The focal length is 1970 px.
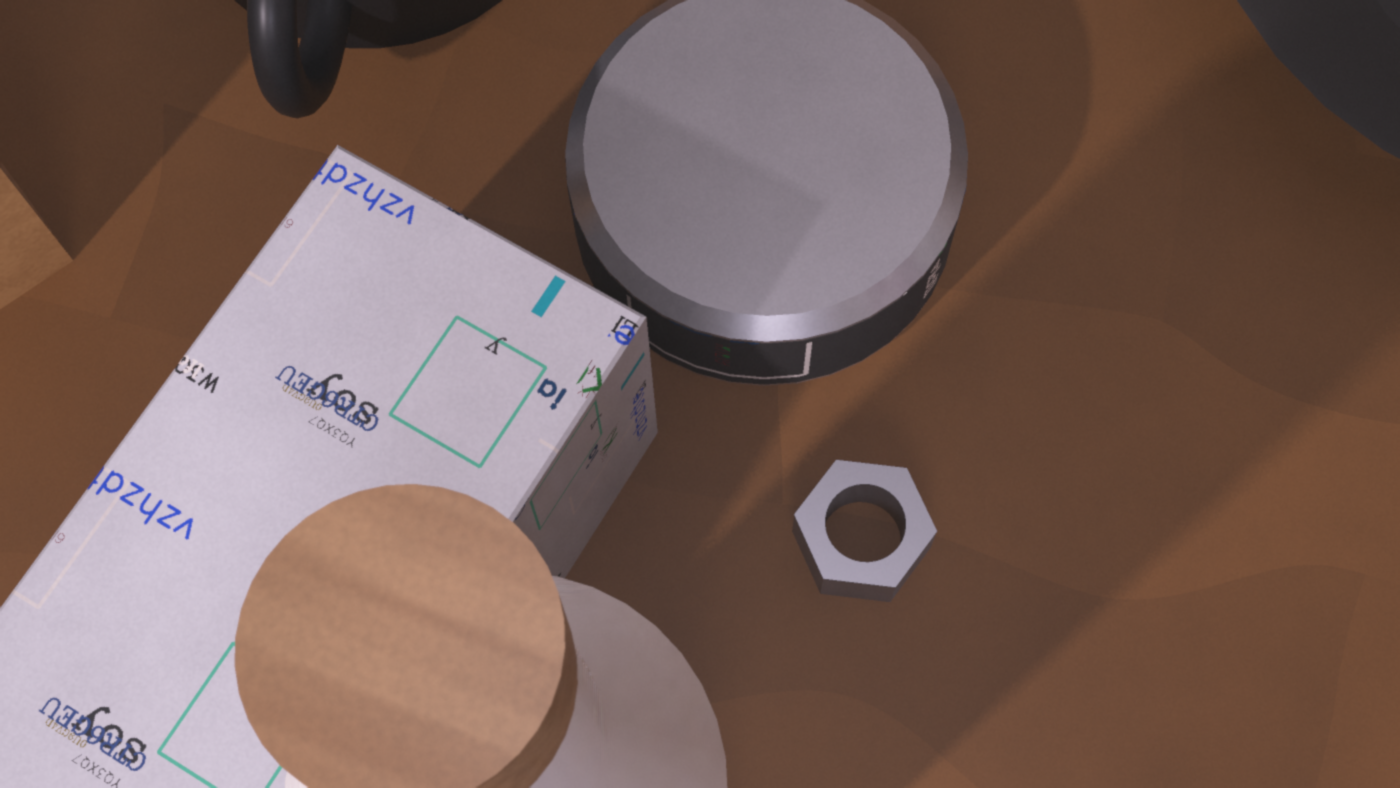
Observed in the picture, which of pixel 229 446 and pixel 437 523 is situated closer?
pixel 437 523

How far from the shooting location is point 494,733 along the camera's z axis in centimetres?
17.6

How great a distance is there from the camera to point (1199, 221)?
0.44 metres

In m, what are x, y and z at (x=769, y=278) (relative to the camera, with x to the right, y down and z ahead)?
(0.014, -0.024, 0.402)

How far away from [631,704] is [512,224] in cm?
22.2

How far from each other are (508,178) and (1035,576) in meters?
0.15

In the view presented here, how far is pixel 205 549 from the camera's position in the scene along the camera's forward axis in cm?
34.8

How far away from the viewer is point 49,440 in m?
0.43

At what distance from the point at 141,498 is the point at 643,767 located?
149 millimetres

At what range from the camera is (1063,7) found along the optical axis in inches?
18.18

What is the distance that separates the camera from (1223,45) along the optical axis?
1.502ft

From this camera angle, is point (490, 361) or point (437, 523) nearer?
point (437, 523)

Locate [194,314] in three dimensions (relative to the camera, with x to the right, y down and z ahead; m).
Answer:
(-0.113, -0.018, 0.438)

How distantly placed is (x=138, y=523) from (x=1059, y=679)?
18.8cm

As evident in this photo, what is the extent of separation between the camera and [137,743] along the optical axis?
1.105ft

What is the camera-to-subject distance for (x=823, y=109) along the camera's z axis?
41.4 cm

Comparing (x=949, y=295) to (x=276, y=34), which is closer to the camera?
(x=276, y=34)
